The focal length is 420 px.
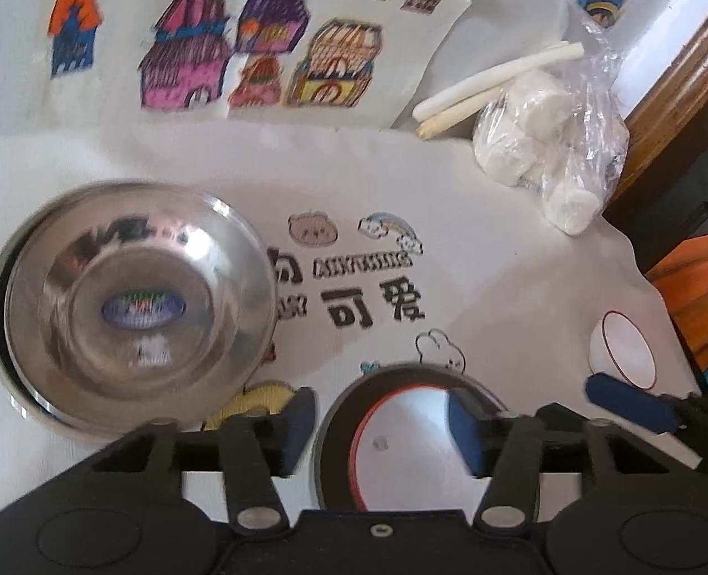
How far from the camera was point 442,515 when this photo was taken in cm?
5.9

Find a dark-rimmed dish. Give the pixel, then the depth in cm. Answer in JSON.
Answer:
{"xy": [335, 448], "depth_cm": 17.4}

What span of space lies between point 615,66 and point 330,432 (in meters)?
0.458

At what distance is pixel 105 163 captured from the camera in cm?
26.9

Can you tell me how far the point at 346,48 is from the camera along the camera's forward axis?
0.344 m

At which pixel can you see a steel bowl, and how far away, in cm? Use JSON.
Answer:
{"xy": [137, 303], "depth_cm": 21.8}

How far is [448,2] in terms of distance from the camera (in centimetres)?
32.8

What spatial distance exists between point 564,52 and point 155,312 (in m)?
0.489

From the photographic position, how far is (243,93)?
0.341m

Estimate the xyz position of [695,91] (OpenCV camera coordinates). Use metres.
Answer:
(0.472, -0.284, 0.388)

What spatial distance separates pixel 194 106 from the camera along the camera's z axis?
33.1cm

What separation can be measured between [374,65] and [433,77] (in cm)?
8.0

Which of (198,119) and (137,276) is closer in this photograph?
(137,276)

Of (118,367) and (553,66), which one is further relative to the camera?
(553,66)

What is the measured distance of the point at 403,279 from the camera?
1.056 feet

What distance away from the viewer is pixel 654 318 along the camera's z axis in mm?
455

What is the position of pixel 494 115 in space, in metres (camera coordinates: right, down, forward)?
(0.159, -0.199, 0.432)

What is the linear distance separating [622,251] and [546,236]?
0.551ft
